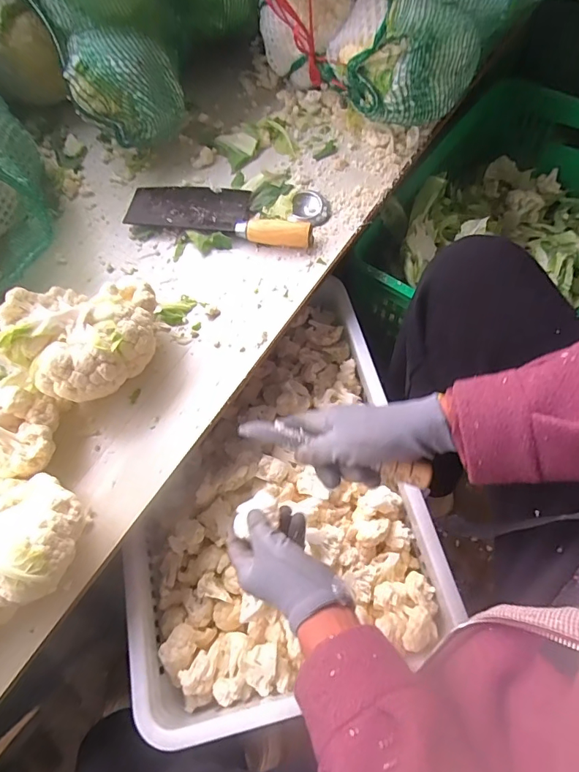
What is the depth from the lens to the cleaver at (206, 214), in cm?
62.2
